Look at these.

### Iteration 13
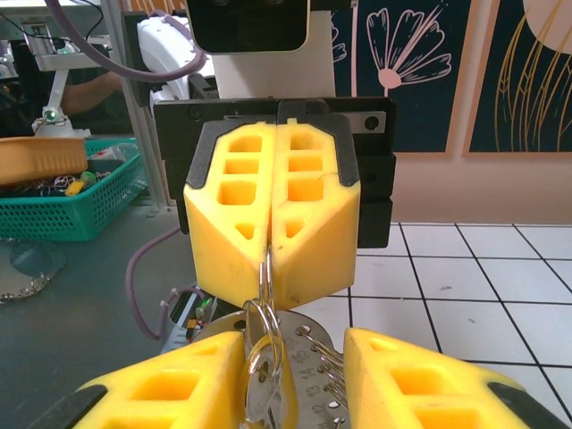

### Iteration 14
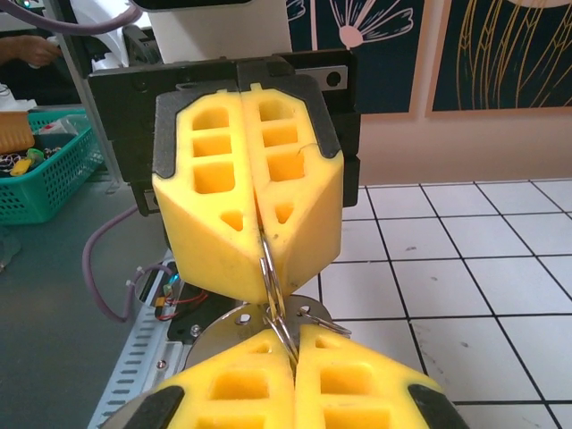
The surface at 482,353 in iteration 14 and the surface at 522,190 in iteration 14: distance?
roughly 15.0 inches
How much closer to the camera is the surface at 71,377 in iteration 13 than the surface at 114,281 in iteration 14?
3.6 inches

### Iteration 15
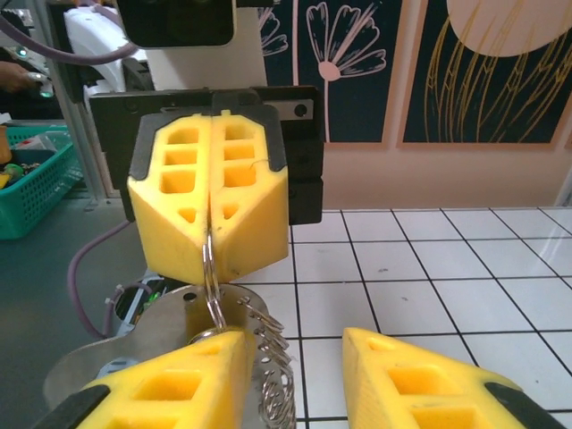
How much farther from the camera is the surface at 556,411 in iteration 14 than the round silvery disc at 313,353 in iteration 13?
8.7 inches
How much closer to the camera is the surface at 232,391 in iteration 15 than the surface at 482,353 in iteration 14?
11.5 inches
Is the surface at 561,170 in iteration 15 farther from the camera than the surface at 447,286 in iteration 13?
yep
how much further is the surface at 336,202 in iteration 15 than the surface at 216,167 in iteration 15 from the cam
roughly 25.4 inches
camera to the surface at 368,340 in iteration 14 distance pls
roughly 15.3 inches
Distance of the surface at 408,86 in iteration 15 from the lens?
roughly 25.7 inches
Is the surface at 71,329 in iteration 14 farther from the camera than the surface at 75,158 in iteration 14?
nope
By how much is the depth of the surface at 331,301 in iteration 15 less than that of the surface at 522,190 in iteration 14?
5.2 inches
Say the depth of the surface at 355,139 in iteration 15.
roughly 27.6 inches
